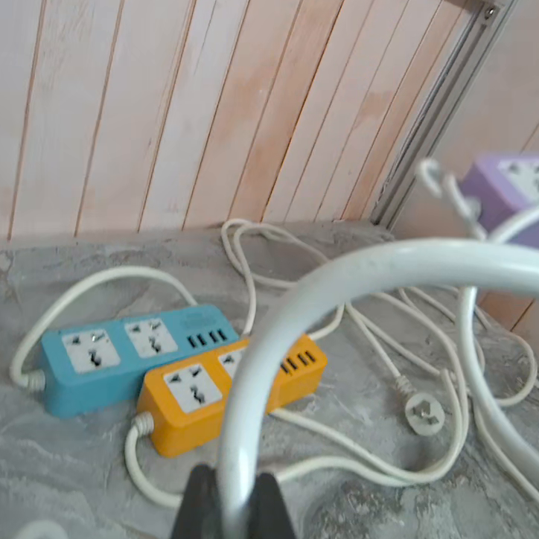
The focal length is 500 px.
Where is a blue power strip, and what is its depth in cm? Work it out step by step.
Location: (98, 359)
Edges: (46, 376), (220, 345)
Apparent span = √((220 − 46)² + (376 − 345)²) = 177 px
Physical span ≈ 13.4 cm
Distance = focal length × physical span / apparent span = 500 × 13.4 / 177 = 37.9 cm
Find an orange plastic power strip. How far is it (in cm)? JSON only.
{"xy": [187, 387], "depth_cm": 35.8}
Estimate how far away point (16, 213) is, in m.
0.50
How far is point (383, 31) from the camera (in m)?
0.67
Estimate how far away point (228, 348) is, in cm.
40.4
